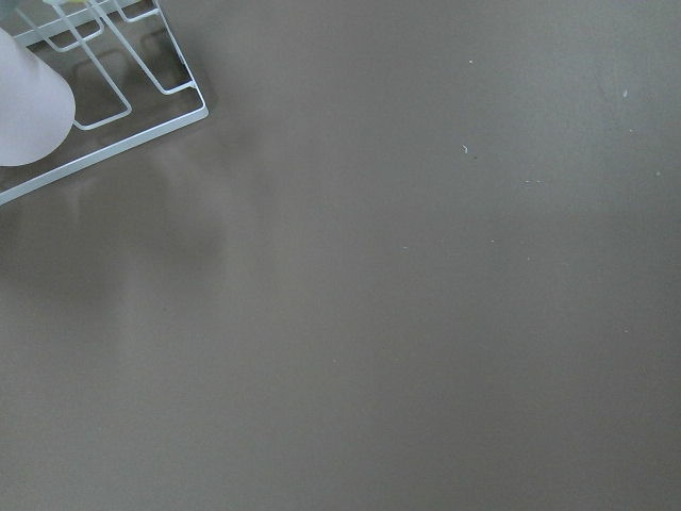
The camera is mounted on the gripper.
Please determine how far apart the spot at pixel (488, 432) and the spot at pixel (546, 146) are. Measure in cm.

25.3 centimetres

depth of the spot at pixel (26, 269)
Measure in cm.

39.7 centimetres

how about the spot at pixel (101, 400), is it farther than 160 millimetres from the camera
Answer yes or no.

Yes

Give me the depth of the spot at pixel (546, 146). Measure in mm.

444 millimetres

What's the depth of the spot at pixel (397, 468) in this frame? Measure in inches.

15.0 inches

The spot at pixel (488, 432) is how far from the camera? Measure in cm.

39.1 centimetres

